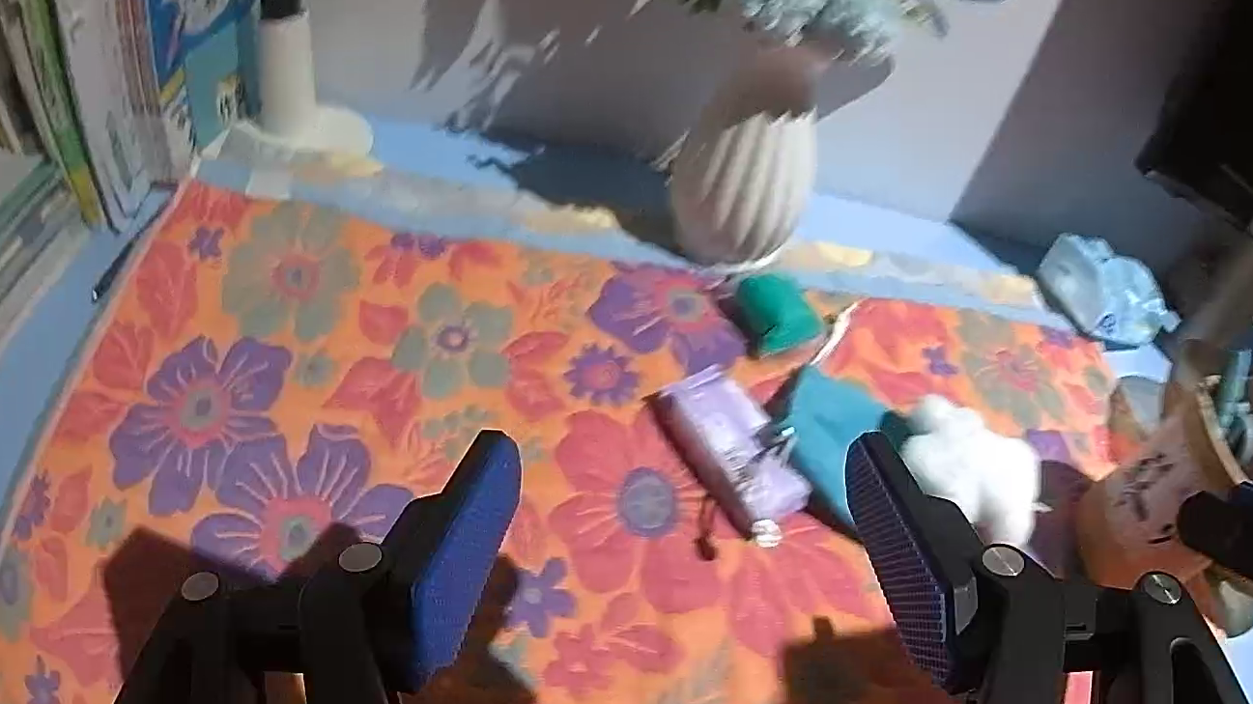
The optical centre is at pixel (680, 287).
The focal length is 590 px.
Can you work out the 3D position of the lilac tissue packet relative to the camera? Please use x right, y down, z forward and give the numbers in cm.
1.8, 6.4, 28.1
